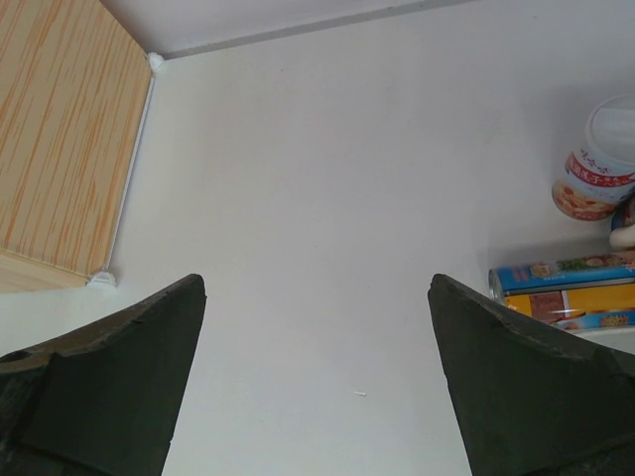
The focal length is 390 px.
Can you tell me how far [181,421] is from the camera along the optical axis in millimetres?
448

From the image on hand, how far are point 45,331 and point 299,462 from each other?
41.3 centimetres

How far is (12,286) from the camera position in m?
0.521

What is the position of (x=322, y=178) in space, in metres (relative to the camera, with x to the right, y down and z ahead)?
(0.003, -0.078, 0.509)

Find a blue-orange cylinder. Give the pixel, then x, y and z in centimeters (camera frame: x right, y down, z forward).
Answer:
[568,292], at (21.1, 4.6, 32.8)

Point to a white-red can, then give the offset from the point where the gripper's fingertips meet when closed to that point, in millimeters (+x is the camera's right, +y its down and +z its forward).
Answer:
(595, 164), offset (238, -80, 179)

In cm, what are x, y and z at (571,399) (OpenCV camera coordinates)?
(4.4, 2.8, 6.7)

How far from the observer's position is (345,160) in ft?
1.670

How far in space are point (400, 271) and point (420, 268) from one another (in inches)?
0.87

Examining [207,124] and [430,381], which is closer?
[430,381]

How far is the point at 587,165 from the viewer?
0.338 meters

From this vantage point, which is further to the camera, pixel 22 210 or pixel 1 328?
pixel 1 328

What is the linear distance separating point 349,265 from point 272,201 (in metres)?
0.141

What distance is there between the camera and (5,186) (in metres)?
0.431

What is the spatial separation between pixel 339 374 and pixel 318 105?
363mm

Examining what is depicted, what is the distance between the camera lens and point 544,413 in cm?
7.5

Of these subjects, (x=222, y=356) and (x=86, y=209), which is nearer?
(x=222, y=356)

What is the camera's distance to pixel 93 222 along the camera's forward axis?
1.778 ft

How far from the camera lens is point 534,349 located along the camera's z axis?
80 mm
